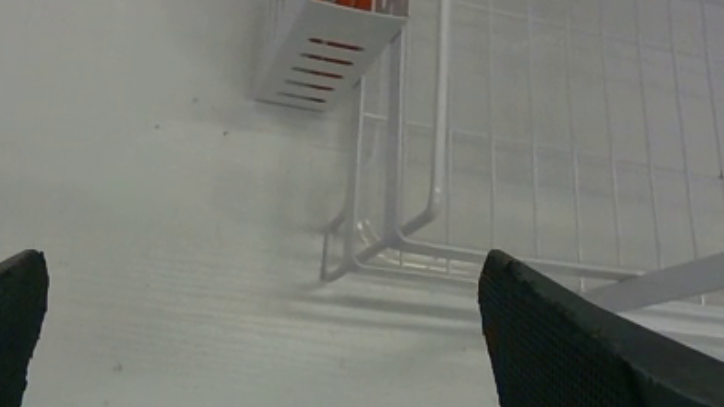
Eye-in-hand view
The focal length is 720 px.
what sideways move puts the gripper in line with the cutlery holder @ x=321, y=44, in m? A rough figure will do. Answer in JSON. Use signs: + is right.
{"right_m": 0.02}
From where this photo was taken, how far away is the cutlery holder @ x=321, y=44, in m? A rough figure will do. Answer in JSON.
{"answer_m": 0.35}
